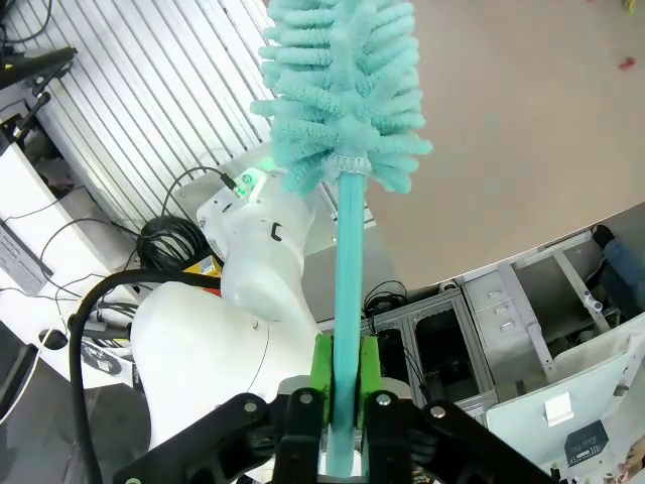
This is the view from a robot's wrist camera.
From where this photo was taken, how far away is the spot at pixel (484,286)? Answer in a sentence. The camera is separated from the spot at pixel (484,286) by 1599 mm.
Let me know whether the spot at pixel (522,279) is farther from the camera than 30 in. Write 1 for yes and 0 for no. 1
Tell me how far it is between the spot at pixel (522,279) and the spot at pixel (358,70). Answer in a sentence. The spot at pixel (522,279) and the spot at pixel (358,70) sit about 1766 mm from each other.
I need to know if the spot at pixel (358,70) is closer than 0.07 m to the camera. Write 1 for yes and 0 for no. 0
